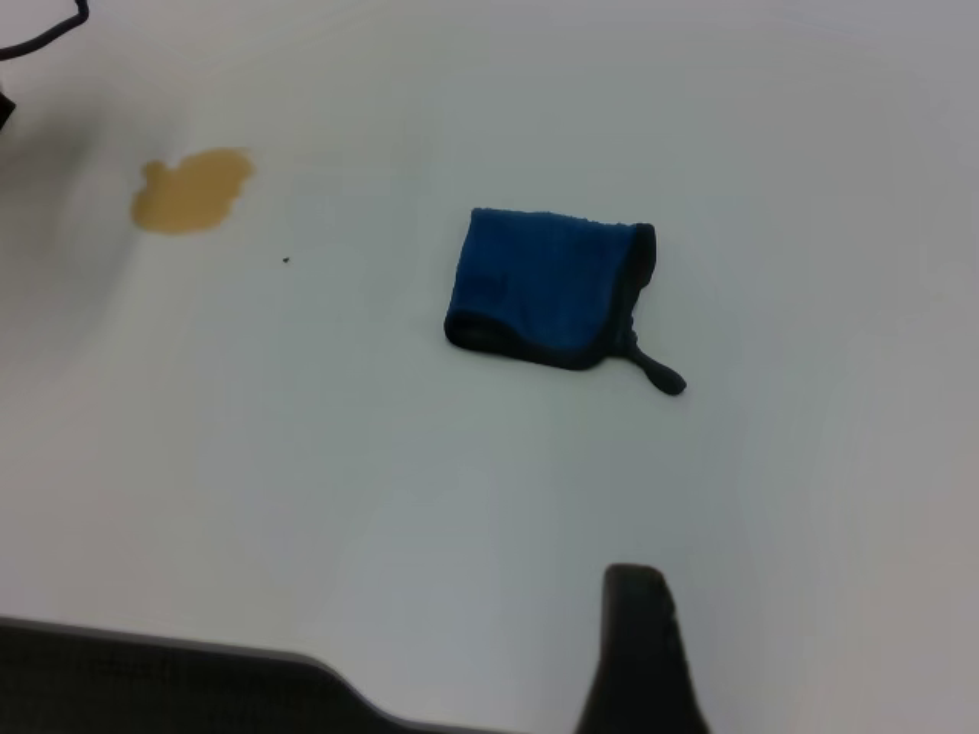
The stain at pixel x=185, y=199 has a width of 0.07 meters.
